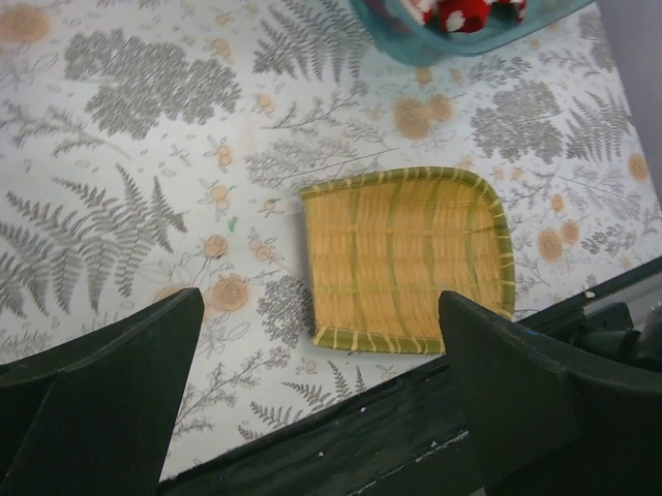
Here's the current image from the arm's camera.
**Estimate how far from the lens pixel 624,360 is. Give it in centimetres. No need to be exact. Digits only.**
38

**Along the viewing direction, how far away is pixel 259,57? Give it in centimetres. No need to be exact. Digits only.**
36

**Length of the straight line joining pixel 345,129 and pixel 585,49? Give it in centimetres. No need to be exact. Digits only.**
40

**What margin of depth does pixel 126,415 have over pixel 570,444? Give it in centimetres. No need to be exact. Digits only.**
3

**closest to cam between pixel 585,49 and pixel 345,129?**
pixel 345,129

